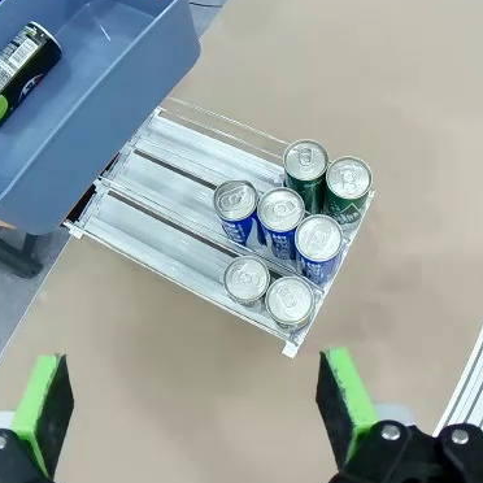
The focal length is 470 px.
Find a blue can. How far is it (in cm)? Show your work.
Position in the image: (318, 238)
Endpoints: (296, 249), (342, 249)
Span in pixels = 342 - 296 = 46 px
Actual span ~ 4.9 cm
Distance = focal length * actual span / span in pixels = 470 * 4.9 / 46 = 50.1 cm
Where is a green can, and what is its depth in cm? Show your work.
Position in the image: (304, 159)
Endpoints: (286, 177), (323, 177)
Span in pixels = 323 - 286 = 37 px
Actual span ~ 4.2 cm
Distance = focal length * actual span / span in pixels = 470 * 4.2 / 37 = 53.4 cm
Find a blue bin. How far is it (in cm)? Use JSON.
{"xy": [113, 7], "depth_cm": 49.0}
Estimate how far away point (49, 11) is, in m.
0.471
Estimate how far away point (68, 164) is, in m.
0.375
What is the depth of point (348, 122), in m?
0.671
